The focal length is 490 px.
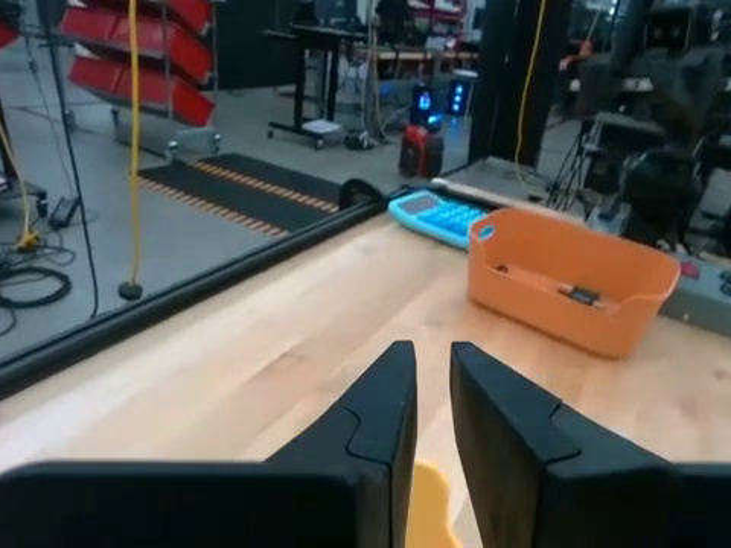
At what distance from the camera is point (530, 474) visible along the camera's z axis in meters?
0.061

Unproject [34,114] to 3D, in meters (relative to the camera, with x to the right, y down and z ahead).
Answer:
(-2.614, -1.258, 4.035)

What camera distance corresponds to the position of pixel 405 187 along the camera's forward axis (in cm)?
82.4

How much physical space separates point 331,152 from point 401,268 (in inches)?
149.30

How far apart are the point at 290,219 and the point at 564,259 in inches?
94.01

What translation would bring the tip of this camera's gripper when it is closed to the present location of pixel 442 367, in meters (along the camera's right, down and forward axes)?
(0.052, 0.063, 0.325)

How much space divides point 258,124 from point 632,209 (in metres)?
4.566

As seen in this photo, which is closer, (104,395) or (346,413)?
(346,413)

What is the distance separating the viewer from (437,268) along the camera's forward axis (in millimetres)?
607

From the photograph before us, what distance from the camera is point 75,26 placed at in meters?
3.520

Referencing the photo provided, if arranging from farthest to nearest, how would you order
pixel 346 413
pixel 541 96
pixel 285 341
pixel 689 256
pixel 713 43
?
pixel 541 96
pixel 689 256
pixel 713 43
pixel 285 341
pixel 346 413

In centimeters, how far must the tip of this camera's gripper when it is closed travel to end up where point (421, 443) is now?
26.3

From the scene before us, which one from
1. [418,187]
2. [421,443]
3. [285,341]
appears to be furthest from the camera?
[418,187]

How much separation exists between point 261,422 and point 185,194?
115.09 inches

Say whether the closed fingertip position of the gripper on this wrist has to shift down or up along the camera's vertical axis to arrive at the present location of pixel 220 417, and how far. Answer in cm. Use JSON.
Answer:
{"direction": "down", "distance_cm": 8.2}

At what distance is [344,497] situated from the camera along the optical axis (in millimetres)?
34

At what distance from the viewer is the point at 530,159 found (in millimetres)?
3760

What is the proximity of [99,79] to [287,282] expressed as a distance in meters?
3.831

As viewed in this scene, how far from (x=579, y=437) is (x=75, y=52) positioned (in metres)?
4.527

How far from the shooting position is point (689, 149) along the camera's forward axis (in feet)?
1.848

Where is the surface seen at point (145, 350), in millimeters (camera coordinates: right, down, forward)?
(-180, 63, 415)

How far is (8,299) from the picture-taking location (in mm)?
1925

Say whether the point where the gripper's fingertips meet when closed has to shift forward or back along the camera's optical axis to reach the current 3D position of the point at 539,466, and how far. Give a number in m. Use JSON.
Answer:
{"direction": "back", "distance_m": 0.050}

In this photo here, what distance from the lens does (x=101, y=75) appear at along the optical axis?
3.601 meters

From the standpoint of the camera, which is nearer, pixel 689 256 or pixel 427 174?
pixel 689 256

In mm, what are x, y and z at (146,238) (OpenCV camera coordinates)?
(-1060, -174, 2462)

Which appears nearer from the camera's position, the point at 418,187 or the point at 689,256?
the point at 689,256
